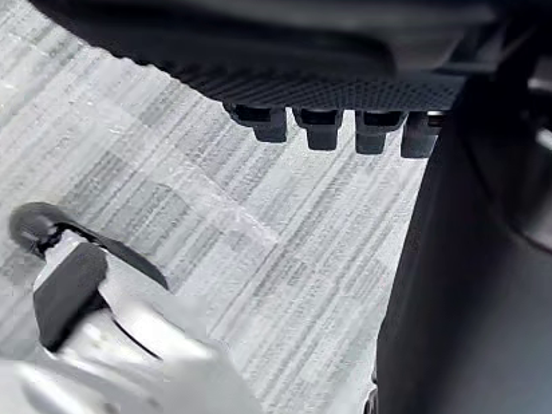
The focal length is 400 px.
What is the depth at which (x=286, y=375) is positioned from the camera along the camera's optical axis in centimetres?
61.4

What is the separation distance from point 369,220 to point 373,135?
549 millimetres

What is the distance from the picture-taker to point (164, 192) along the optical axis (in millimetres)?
604

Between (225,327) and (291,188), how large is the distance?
229mm

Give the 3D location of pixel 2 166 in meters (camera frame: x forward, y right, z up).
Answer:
(0.581, -0.341, 0.050)

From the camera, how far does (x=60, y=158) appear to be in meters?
0.590

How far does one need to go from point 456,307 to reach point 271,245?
58.1 centimetres

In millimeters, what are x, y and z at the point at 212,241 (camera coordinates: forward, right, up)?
(610, -90, -52)

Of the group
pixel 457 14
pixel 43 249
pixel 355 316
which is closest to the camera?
pixel 457 14

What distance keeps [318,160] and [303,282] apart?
19.7cm

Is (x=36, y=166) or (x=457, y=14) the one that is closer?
(x=457, y=14)

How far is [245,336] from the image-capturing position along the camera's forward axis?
0.607 m

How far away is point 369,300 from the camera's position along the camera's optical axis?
643mm

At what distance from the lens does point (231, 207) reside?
61.8 centimetres

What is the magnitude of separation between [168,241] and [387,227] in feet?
1.125

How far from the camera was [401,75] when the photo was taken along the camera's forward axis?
47 millimetres

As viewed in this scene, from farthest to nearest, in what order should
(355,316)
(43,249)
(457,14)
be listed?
(355,316) → (43,249) → (457,14)

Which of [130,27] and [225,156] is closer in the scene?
[130,27]

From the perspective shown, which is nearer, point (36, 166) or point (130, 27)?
point (130, 27)

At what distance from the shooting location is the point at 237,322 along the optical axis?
23.86 inches

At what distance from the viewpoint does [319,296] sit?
63.0 cm

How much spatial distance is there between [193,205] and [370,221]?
278 millimetres

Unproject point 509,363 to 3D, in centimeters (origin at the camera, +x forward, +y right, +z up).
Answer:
(4.3, 2.7, -1.9)
